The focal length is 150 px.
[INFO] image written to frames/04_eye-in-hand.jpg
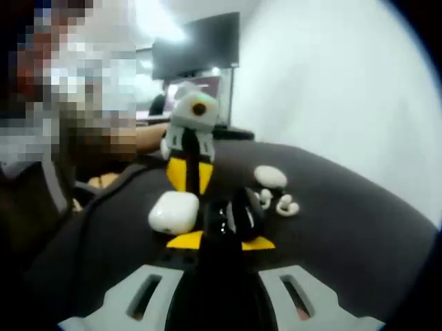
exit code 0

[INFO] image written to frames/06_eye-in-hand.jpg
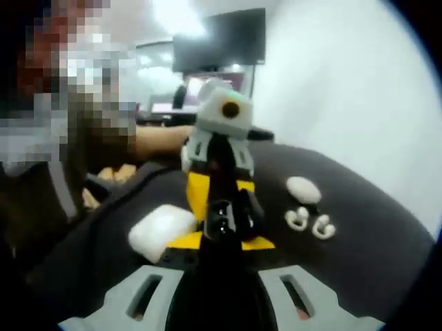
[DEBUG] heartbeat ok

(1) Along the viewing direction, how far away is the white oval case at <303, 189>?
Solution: 7 inches
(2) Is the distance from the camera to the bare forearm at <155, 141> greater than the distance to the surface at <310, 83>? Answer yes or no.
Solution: No
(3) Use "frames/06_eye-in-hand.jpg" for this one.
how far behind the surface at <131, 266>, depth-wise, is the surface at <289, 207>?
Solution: 4 inches
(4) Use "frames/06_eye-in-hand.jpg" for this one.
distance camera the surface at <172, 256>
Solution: 3 inches
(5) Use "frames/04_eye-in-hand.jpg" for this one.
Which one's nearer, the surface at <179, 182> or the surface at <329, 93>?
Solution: The surface at <179, 182>
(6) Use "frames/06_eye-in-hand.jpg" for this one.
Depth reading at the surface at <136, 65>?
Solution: 72 inches
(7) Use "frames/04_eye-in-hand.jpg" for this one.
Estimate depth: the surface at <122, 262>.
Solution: 3 inches
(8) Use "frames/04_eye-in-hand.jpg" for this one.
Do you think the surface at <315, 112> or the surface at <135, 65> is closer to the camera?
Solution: The surface at <315, 112>
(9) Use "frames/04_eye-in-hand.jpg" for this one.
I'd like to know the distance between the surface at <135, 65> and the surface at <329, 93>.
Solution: 113 inches
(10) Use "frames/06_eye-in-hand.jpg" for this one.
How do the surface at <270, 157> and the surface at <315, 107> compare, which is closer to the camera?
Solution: The surface at <270, 157>
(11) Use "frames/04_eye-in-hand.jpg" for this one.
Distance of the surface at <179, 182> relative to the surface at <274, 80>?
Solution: 43 inches
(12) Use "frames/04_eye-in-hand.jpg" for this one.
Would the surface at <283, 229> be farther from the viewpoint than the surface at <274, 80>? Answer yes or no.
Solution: No
